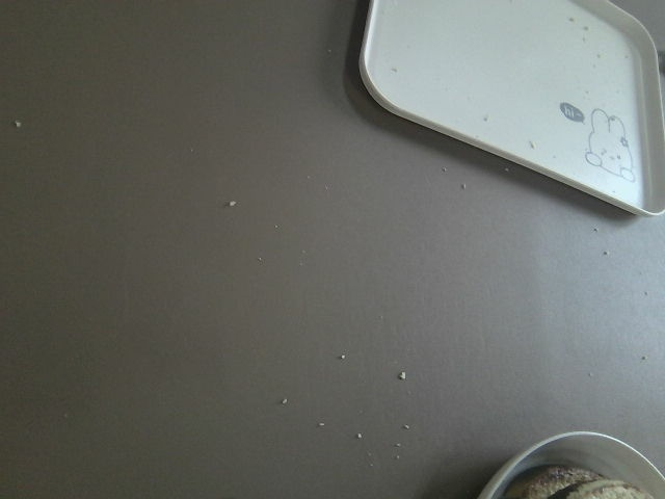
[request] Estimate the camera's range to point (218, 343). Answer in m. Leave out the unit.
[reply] 0.252
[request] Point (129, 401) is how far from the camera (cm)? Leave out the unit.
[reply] 22.9
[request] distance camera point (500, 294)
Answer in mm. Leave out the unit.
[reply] 335
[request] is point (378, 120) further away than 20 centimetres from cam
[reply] yes
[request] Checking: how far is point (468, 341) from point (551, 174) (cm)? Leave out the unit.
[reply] 15.3
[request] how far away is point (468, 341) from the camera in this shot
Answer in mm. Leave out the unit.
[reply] 314
